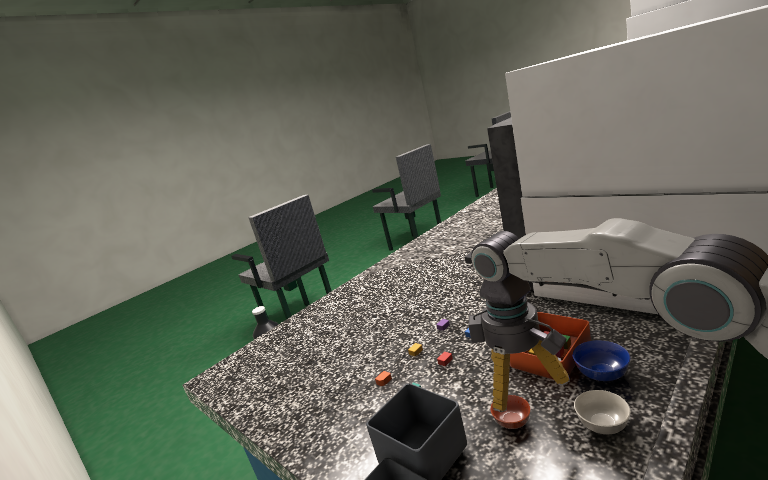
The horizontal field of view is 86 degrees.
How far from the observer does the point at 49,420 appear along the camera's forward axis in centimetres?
185.1

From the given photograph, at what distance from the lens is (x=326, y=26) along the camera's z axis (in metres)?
7.00

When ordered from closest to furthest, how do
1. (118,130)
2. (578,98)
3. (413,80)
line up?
(578,98)
(118,130)
(413,80)

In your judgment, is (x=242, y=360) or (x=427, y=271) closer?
(x=242, y=360)

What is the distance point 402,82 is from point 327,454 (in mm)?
8415

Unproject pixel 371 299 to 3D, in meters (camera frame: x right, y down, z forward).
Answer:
(-0.041, 0.197, 1.377)

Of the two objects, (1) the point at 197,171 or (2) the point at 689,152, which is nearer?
(2) the point at 689,152

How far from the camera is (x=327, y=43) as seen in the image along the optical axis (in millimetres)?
7029

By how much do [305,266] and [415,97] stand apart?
655.1 cm

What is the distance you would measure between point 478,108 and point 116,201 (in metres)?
6.37

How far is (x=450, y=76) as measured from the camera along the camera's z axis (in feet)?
27.29

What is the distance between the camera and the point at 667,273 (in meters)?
0.42

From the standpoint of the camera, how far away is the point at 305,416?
91.1cm

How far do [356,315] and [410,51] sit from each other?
27.299 ft

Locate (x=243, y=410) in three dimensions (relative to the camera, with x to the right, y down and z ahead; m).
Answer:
(-0.333, 0.405, 0.985)

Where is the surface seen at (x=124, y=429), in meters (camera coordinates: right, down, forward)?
(-1.622, 1.184, 2.594)

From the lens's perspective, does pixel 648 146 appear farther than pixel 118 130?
No

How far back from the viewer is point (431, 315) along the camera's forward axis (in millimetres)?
1186

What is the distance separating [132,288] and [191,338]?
83.26 inches

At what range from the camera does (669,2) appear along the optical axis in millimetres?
1569

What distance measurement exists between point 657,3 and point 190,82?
5446 mm

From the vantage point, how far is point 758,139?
712mm

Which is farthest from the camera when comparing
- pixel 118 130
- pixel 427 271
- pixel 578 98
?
pixel 118 130
